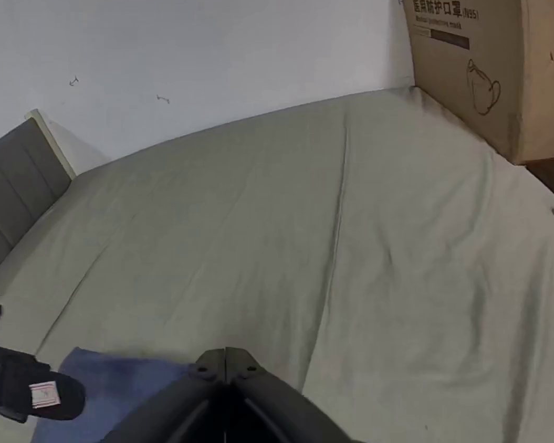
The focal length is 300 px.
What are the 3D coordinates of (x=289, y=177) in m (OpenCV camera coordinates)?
(0.027, -0.095, 0.636)

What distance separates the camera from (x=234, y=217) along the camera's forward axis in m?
0.565

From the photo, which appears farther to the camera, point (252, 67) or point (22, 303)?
point (252, 67)

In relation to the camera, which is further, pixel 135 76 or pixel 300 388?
pixel 135 76

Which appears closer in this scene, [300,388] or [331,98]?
[300,388]

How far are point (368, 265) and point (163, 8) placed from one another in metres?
1.009

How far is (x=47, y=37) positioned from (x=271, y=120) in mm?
964

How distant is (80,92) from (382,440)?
1362mm

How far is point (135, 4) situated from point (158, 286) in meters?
0.961

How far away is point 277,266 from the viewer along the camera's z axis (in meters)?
0.440

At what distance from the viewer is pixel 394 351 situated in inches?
11.86

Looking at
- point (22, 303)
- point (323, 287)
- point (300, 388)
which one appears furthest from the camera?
point (22, 303)

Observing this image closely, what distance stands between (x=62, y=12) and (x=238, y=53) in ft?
2.345

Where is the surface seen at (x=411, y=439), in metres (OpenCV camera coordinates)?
(0.141, 0.205, 0.222)

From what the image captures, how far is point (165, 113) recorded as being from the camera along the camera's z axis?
1.039m

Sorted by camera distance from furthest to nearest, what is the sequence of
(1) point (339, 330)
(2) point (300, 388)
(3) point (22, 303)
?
(3) point (22, 303) → (1) point (339, 330) → (2) point (300, 388)

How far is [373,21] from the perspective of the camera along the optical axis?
844 mm

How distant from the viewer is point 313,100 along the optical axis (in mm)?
1024

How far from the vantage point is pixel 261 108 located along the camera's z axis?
40.97 inches

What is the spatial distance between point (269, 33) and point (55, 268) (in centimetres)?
95.8

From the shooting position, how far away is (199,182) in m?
0.723

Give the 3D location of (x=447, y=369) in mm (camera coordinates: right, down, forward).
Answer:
(190, 154, 267)

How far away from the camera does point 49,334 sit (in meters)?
0.410
